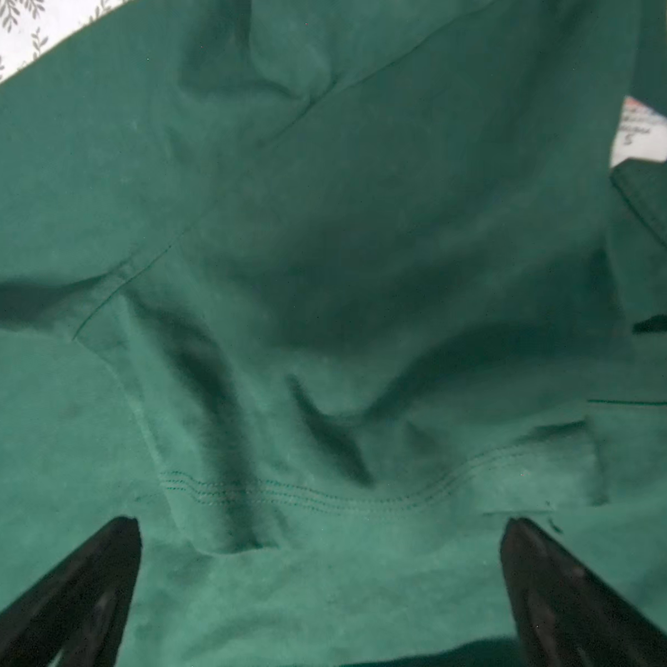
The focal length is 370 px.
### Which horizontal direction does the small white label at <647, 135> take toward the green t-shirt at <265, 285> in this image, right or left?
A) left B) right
A) left

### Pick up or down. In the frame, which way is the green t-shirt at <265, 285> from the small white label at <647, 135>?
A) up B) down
B) down

